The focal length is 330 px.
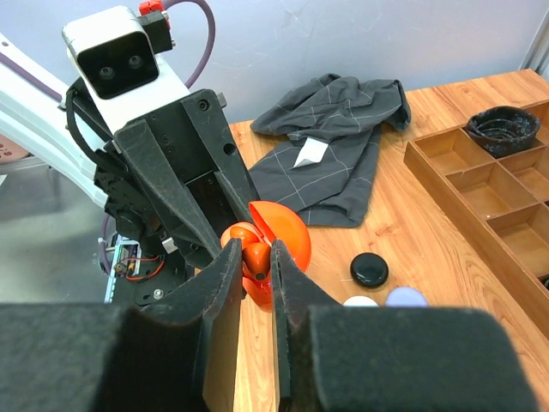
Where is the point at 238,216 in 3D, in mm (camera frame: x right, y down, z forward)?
(-21, 8, 208)

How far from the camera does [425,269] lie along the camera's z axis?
442mm

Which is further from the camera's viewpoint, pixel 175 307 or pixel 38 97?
pixel 38 97

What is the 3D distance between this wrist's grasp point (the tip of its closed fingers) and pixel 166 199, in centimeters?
7.6

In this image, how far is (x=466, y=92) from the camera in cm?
66.7

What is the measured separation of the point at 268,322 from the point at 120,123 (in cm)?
30.6

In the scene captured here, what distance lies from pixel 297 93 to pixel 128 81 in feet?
1.504

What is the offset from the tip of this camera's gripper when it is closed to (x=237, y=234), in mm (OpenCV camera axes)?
(-11, -4, 17)

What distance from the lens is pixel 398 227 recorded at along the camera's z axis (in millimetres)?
487

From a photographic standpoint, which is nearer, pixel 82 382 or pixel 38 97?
pixel 82 382

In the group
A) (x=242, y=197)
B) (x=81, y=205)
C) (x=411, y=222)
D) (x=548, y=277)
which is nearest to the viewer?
(x=242, y=197)

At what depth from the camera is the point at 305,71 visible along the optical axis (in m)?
0.667

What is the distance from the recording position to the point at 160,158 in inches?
7.90

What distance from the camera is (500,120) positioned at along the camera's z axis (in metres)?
0.524

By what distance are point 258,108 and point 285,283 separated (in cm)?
66.3

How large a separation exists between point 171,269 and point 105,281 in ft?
0.340

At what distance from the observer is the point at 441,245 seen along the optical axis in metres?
0.460

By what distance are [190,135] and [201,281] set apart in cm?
14.7

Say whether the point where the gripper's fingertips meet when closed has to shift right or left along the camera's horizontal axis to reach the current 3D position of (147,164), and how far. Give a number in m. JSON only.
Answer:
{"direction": "left", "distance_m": 0.068}

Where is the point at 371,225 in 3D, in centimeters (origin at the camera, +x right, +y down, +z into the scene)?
(14.8, 3.2, 49.6)

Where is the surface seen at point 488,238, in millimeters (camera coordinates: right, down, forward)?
(272, 43, 416)

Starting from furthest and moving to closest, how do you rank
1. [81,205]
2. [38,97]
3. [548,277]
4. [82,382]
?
[81,205] → [548,277] → [38,97] → [82,382]

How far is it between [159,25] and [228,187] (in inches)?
4.06

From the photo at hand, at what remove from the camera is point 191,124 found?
218 mm

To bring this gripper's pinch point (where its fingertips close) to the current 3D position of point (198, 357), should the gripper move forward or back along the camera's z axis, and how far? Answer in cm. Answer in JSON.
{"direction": "back", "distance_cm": 9.3}

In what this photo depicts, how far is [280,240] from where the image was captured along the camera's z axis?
14.3cm

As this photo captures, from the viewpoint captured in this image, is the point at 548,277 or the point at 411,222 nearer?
the point at 548,277
